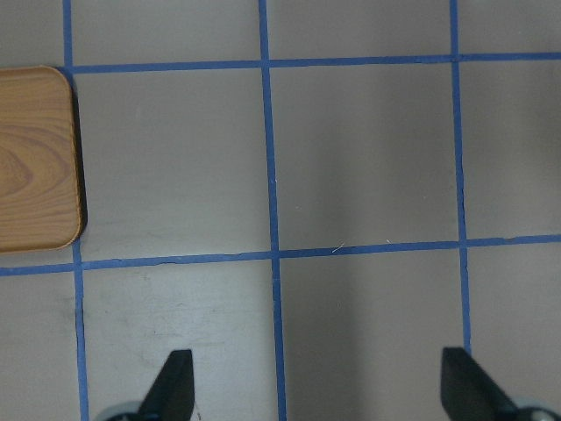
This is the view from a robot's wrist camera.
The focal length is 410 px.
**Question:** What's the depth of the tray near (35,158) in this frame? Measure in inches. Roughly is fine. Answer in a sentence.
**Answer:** Along the camera's viewing axis, the tray near (35,158) is 19 in out.

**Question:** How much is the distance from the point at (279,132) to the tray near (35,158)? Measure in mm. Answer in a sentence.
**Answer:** The point at (279,132) and the tray near (35,158) sit about 299 mm from each other.

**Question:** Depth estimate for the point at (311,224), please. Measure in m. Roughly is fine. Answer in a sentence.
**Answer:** The camera sees the point at (311,224) at a depth of 0.51 m.

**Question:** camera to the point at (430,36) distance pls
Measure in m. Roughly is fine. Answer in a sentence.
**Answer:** Along the camera's viewing axis, the point at (430,36) is 0.52 m out.

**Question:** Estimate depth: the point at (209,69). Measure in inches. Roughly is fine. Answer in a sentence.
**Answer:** The camera is separated from the point at (209,69) by 20 in.

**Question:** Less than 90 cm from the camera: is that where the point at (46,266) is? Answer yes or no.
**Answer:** yes

